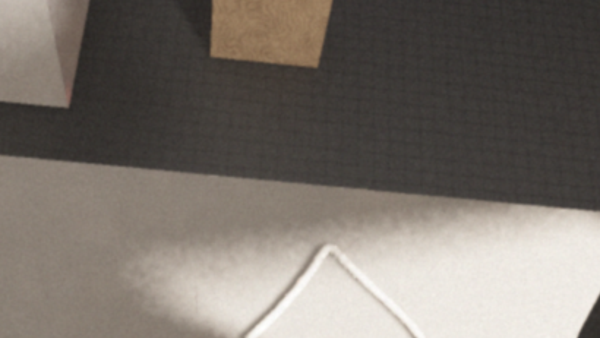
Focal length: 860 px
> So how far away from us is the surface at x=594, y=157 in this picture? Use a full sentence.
The range from the camera to the surface at x=594, y=157 is 1.83 metres.
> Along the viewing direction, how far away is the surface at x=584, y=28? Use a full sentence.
The picture puts the surface at x=584, y=28 at a depth of 2.02 metres.
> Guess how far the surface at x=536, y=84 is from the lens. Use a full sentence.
The distance between the lens and the surface at x=536, y=84 is 1.92 metres.
